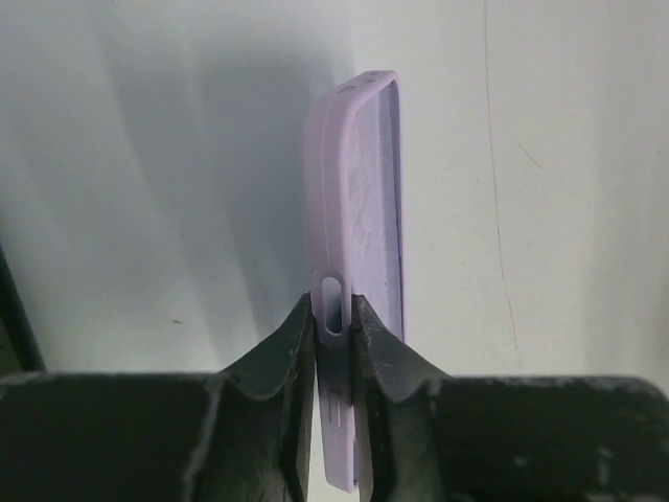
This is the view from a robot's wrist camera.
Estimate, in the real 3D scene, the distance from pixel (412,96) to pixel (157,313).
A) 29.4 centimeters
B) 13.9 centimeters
B
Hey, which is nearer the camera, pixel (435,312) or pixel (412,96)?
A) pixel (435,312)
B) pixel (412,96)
B
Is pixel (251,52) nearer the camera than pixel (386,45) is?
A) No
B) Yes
B
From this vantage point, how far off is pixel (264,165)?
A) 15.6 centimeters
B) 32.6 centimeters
A
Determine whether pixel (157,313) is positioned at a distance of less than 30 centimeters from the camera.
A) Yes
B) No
A
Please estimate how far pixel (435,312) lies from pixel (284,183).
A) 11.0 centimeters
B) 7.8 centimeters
A
